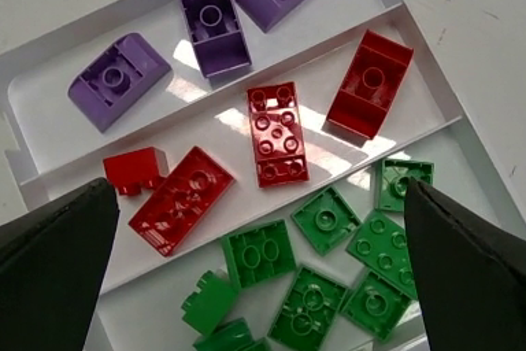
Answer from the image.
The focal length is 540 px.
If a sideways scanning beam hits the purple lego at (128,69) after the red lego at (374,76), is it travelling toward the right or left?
Left
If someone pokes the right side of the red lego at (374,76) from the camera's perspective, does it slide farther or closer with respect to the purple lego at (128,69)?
Closer
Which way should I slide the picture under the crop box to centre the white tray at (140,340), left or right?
Right
